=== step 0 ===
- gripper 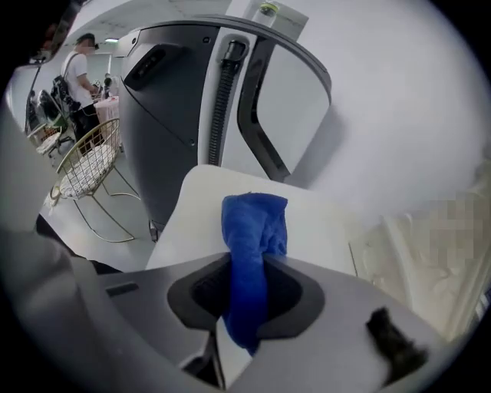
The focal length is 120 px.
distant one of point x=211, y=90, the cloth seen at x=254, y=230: point x=211, y=90
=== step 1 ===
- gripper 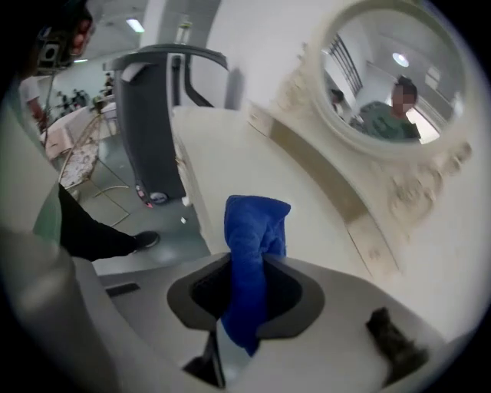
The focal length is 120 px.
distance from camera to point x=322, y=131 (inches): 12.6
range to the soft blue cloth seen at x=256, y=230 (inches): 4.2
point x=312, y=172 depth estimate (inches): 12.9
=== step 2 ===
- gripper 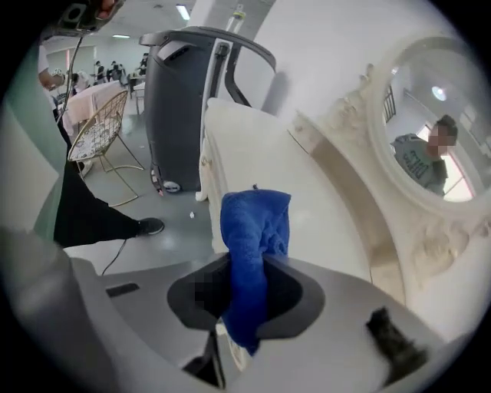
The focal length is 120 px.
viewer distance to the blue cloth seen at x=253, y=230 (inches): 4.1
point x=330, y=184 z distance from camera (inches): 11.9
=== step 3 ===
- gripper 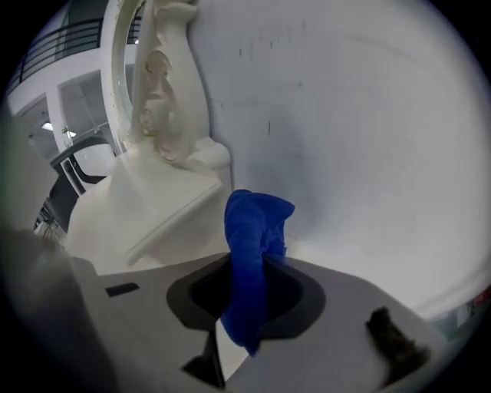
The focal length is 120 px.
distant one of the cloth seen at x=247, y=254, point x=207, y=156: point x=207, y=156
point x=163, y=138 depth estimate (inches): 5.8
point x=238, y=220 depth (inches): 4.2
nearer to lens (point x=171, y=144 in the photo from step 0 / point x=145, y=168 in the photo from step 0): point x=171, y=144 in the photo from step 0
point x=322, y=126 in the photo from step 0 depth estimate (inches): 17.4
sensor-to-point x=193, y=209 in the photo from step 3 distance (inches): 4.9
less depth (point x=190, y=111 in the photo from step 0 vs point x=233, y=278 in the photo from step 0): point x=233, y=278 in the photo from step 0
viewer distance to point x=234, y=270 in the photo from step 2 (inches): 3.5
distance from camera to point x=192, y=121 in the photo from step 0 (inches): 9.0
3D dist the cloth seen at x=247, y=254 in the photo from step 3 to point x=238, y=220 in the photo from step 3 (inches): 1.2
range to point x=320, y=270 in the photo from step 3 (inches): 2.5
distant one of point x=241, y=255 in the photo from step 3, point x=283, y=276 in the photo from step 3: point x=241, y=255 in the photo from step 3
